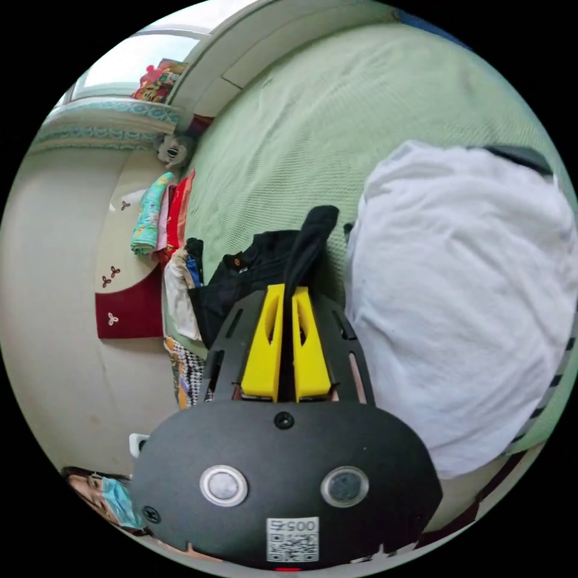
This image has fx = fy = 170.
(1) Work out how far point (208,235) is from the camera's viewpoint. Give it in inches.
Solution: 22.1
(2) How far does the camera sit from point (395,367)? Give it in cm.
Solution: 12.7
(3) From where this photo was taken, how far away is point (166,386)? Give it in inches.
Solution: 41.5
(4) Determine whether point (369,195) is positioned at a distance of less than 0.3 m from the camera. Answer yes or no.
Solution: yes
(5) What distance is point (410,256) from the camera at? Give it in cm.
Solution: 10.9
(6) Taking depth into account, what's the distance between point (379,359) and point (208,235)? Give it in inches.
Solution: 25.2
